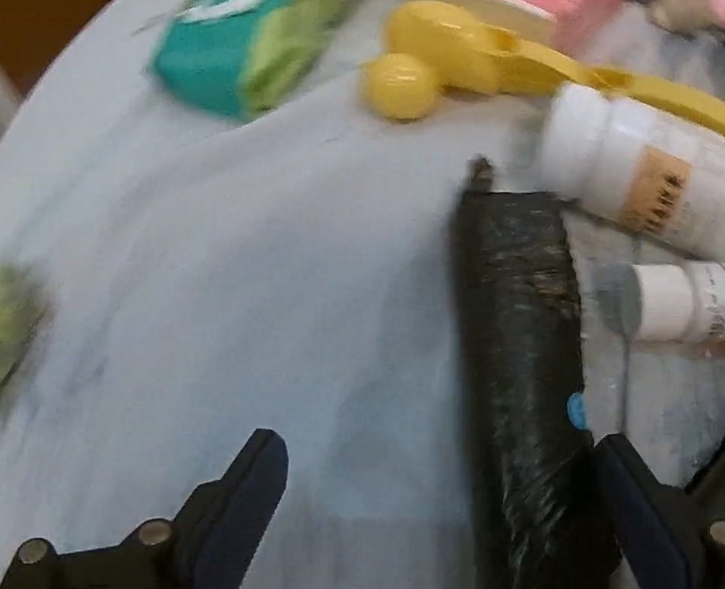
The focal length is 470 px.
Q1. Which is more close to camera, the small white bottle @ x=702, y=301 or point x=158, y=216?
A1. The small white bottle @ x=702, y=301.

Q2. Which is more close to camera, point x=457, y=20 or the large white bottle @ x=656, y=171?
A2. The large white bottle @ x=656, y=171.

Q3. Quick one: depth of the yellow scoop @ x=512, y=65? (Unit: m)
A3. 0.162 m.

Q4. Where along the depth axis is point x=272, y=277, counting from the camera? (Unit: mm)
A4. 176 mm.

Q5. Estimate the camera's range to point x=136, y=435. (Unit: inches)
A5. 6.3 in.

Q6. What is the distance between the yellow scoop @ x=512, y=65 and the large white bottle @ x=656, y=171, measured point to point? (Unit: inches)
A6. 2.9 in.

